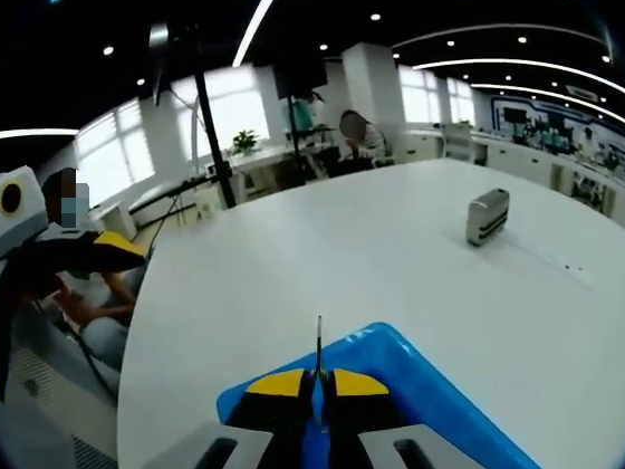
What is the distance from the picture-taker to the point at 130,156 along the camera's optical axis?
10.239 feet

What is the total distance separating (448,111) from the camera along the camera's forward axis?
4797 millimetres

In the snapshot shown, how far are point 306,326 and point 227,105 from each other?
4429 millimetres

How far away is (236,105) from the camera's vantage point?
12.003 feet

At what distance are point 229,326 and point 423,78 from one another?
6.268m

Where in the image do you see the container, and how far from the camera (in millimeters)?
(457,428), 79 millimeters

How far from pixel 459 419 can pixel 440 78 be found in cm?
681.6

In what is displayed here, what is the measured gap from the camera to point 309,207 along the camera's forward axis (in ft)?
1.741

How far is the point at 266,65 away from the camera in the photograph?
11.639ft

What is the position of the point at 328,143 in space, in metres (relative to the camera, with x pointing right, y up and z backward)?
(0.146, 0.841, -2.059)

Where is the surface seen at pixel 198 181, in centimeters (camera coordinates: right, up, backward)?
(-33.5, 16.1, -62.5)

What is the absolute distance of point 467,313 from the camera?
0.628ft

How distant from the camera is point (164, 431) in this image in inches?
4.54

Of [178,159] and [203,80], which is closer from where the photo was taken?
[203,80]

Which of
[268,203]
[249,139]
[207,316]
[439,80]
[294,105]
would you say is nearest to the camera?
[207,316]

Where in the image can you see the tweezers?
(319, 350)

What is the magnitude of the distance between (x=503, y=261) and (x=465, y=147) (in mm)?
2657

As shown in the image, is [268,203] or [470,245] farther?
[268,203]

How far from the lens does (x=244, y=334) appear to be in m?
0.220
